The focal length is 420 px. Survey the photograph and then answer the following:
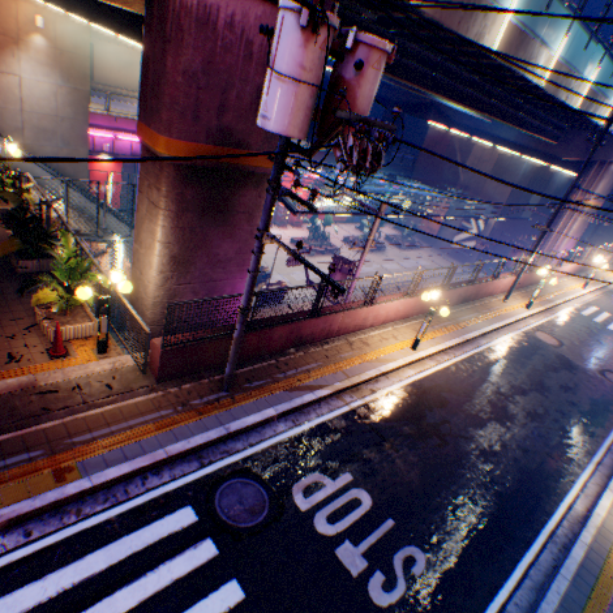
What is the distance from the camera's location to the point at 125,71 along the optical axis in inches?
1779

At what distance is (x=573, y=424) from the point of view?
13.7 meters

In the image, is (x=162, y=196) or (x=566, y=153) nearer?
(x=162, y=196)

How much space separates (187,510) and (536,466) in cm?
941

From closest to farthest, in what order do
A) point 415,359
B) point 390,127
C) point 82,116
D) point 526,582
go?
point 390,127
point 526,582
point 415,359
point 82,116

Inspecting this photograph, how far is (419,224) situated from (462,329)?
3146cm

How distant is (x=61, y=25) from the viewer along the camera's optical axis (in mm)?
20383

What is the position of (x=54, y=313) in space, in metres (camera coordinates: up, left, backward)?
(-0.20, 5.96, -10.03)

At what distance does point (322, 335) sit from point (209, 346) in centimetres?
421

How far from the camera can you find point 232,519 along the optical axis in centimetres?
760

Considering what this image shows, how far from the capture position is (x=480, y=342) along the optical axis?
56.2 ft

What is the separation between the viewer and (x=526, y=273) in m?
23.6

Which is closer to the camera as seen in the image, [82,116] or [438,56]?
[438,56]

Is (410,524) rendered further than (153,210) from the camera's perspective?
No

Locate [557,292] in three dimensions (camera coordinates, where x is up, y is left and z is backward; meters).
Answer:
(0.80, -15.92, -26.11)

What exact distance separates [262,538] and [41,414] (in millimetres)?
4903

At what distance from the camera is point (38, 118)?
70.9 ft

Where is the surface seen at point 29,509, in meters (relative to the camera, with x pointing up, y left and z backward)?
(-3.26, 4.42, -6.63)

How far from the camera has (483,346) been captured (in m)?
16.9

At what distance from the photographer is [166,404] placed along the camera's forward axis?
9.30 m

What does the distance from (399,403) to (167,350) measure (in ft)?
21.9

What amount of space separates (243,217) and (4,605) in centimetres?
865

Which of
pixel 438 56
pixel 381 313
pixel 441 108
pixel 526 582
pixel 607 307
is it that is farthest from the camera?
pixel 441 108
